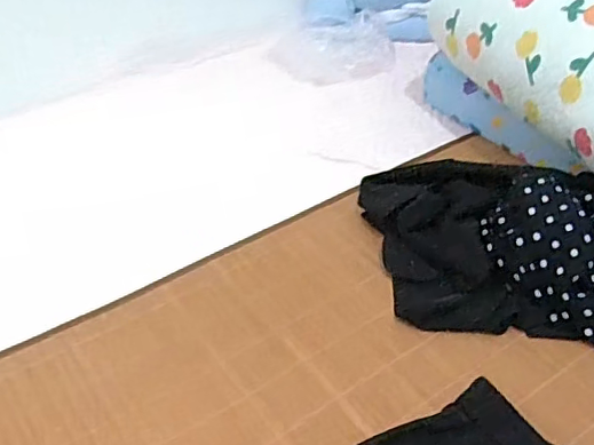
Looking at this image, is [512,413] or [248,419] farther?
[248,419]

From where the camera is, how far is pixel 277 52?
1.282 metres

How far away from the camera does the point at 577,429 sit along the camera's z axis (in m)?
0.608

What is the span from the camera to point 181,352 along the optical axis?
0.756m

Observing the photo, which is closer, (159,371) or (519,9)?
(159,371)

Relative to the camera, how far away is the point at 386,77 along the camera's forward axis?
1.186 metres

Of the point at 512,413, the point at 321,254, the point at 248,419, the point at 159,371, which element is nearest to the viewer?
the point at 512,413

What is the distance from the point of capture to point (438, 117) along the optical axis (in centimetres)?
109.1

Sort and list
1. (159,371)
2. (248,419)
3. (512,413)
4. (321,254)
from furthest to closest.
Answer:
(321,254)
(159,371)
(248,419)
(512,413)

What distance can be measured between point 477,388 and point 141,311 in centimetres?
41.0

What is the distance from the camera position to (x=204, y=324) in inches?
30.81

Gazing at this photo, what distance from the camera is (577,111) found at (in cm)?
75.9

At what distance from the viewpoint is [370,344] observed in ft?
2.360

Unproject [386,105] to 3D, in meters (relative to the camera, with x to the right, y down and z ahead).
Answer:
(0.153, -0.195, 1.127)

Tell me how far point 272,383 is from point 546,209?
35.3cm

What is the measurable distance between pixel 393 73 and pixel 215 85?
1.065 ft

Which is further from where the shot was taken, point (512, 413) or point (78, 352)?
point (78, 352)

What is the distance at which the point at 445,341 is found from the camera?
0.720 m

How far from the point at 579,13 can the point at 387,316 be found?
43.8 centimetres

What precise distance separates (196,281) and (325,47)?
1.851ft

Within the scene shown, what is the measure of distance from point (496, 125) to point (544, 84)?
0.660ft

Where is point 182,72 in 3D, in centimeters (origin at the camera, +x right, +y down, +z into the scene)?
(-20.0, -27.2, 130.7)

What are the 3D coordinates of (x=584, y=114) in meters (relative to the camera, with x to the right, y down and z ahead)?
(0.338, -0.128, 0.752)
